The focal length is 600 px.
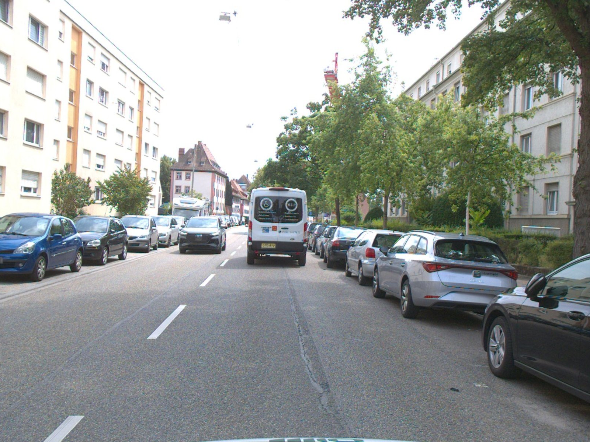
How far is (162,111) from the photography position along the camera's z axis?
7369 cm

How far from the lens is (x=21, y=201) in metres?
32.6

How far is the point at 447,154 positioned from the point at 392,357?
655 inches

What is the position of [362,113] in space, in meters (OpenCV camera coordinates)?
(4.01, -6.08, 35.32)

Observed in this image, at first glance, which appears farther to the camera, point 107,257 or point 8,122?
point 8,122

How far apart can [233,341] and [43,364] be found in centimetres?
217

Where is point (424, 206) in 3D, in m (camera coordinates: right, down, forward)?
(8.48, -0.94, 39.13)

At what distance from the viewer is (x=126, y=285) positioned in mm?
13685

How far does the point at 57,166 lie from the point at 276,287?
34.6m

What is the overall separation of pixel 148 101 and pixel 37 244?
56461mm

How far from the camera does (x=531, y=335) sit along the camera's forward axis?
5919mm

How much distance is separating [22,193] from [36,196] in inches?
89.0

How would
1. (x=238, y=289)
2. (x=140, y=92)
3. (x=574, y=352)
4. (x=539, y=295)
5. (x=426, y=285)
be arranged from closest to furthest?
(x=574, y=352) → (x=539, y=295) → (x=426, y=285) → (x=238, y=289) → (x=140, y=92)

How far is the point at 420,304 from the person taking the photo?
9458mm

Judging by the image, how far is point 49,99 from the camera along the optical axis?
116 ft

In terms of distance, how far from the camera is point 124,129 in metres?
58.8

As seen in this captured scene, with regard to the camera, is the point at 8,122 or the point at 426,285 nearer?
the point at 426,285

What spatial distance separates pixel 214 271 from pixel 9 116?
19.3 metres

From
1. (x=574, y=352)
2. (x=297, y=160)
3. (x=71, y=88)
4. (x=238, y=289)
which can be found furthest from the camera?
(x=297, y=160)

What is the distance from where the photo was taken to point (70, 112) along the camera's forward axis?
46.1 metres

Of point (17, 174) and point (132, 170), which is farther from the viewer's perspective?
point (132, 170)

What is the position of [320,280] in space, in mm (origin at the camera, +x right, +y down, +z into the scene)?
(657, 1476, 15453)

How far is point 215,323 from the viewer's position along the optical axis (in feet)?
28.7
